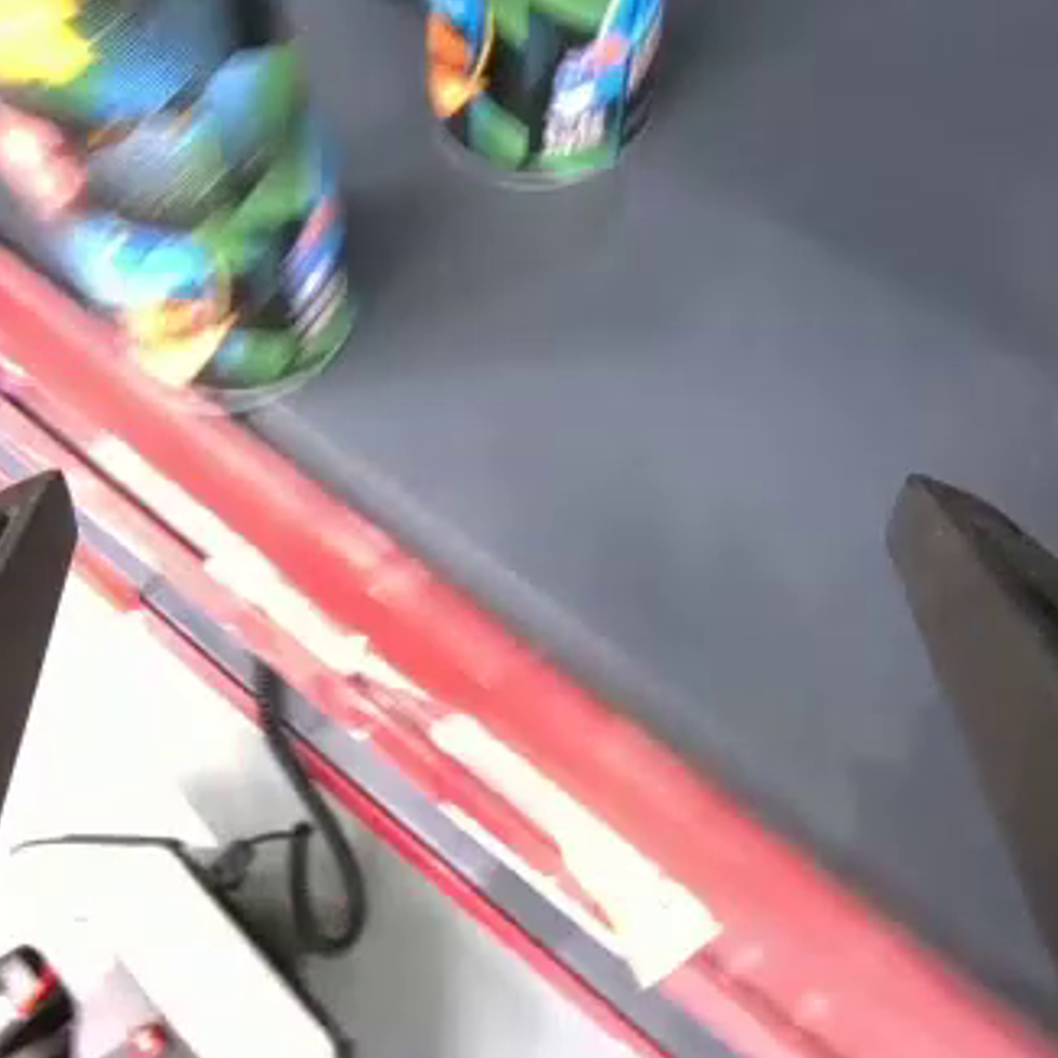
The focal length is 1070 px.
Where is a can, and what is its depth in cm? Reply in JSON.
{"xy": [546, 27], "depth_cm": 25.7}
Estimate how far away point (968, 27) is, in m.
0.31
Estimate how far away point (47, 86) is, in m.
0.18
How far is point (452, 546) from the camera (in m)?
0.27
